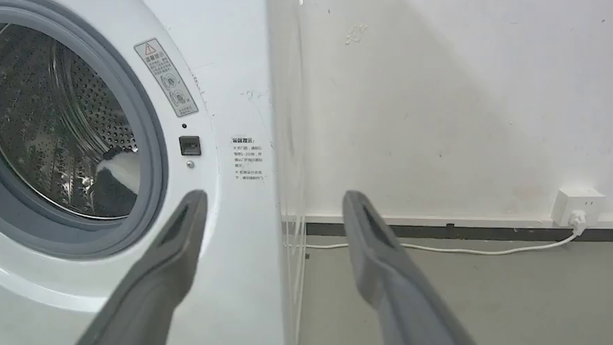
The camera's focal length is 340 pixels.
Query: Please report the distance between the lens and the spot at pixel (195, 103). In centimetres, please. Number only.
Result: 33.9
Query: What's the depth of the spot at pixel (274, 253) in this frame? In centimetres, please. Number only.
Result: 38.4
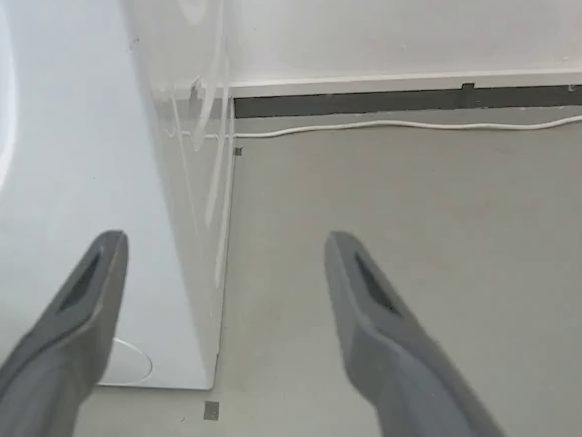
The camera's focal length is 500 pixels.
Query: Please report the distance between the lens and the spot at pixel (163, 326). In centimetres, please. Number only.
Result: 42.1
Query: What's the depth of the spot at pixel (60, 92) in this frame? In centimetres, please. Number only.
Result: 25.2
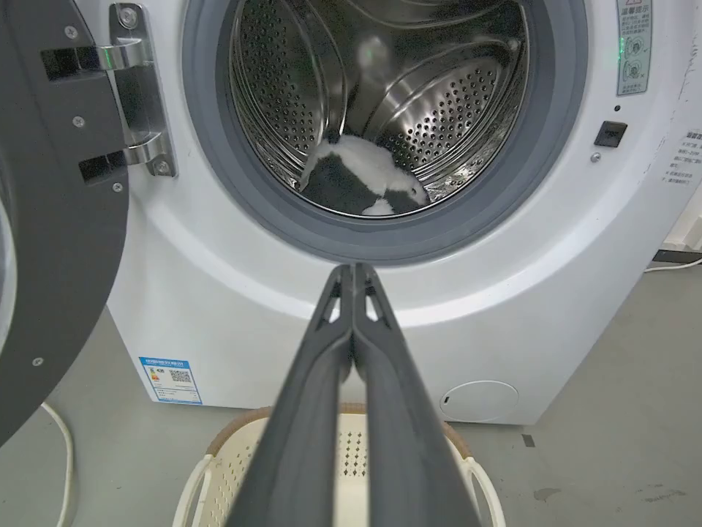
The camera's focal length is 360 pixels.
Query: Please report the distance between the lens and the spot at pixel (616, 283). In centimetres, please. Number only.
Result: 37.8
Query: What's the depth of the spot at pixel (163, 456) in this frame? In centimetres, please. Number only.
Result: 52.5
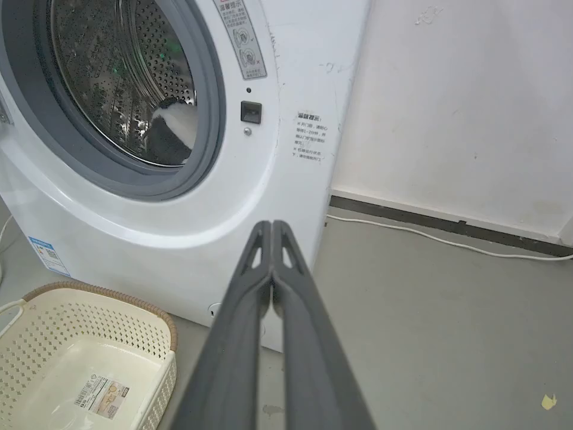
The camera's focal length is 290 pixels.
Query: Please report the distance between the lens and the spot at pixel (458, 190). In centimetres, please. Number only.
Result: 82.7
Query: What's the depth of the spot at pixel (426, 323) in this frame? In centimetres, please. Number only.
Result: 67.7
